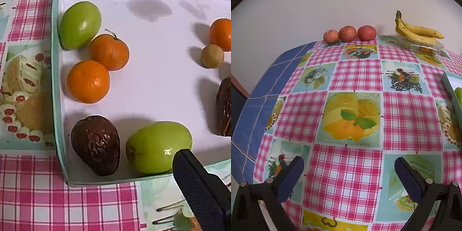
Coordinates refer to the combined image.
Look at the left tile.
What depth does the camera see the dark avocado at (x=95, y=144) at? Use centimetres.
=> Roughly 15 centimetres from the viewpoint.
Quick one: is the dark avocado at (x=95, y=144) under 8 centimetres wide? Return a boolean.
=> True
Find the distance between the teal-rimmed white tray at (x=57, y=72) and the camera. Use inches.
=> About 7 inches.
